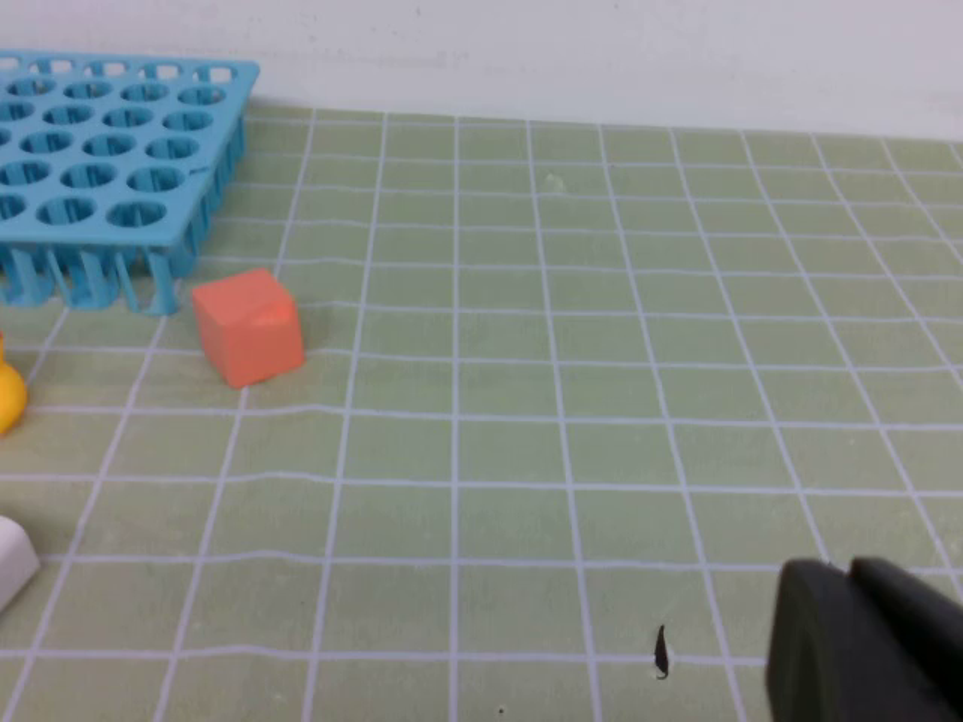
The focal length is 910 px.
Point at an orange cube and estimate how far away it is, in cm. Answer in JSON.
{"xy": [249, 324], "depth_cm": 38.7}
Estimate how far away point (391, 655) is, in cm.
31.1
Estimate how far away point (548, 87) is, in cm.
59.5
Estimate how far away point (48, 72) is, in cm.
52.4
